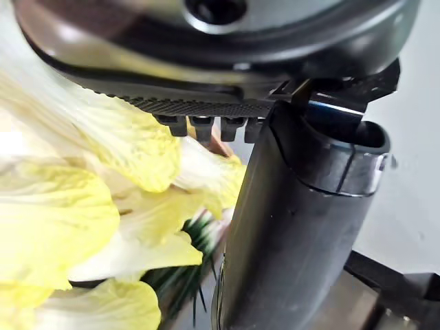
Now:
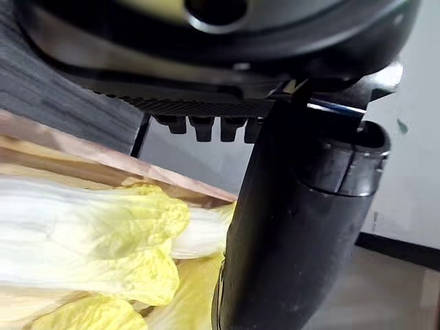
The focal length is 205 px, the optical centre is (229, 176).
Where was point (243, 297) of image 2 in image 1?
on the gripper
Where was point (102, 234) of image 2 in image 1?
hidden
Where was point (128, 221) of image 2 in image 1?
hidden
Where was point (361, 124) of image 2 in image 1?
on the gripper
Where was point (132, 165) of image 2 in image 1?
hidden
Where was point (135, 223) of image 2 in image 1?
hidden
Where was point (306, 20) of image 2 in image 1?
on the gripper
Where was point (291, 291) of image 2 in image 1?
on the gripper
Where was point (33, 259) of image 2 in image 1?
hidden
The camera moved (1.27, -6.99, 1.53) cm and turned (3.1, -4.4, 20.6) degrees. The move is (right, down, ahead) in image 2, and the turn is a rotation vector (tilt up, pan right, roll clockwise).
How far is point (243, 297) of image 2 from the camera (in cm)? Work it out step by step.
In image 1: it moves with the camera, so can't triangulate
Estimated depth ≈ 6.4 cm
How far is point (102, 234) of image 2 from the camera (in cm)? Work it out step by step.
In image 1: hidden, so can't triangulate
Estimated depth ≈ 15.1 cm
